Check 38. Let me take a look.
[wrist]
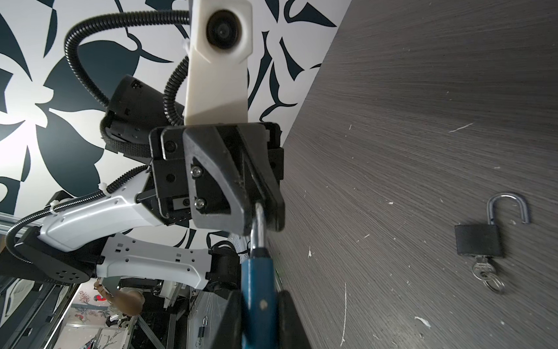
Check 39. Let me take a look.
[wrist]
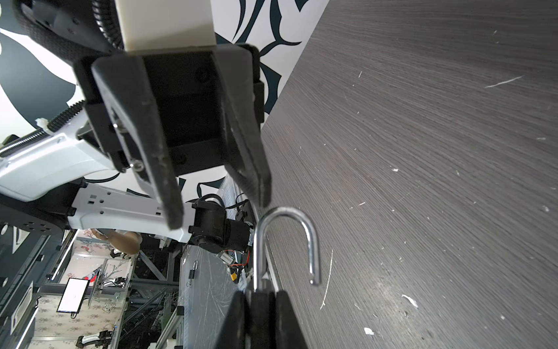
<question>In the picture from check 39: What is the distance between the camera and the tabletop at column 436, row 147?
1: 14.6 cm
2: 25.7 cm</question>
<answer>2</answer>
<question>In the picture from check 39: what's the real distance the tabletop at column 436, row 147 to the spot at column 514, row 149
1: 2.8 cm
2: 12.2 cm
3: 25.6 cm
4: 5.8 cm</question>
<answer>4</answer>
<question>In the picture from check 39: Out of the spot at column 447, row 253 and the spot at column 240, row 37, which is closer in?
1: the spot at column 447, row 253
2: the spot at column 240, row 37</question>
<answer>1</answer>
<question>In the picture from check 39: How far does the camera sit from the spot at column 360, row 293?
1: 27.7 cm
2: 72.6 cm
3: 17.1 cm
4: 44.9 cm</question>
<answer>1</answer>
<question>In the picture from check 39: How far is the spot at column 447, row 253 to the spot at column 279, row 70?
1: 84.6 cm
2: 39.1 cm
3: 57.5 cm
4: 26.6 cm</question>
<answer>3</answer>
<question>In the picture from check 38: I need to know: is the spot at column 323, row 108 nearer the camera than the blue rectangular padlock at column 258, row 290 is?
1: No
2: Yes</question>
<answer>1</answer>
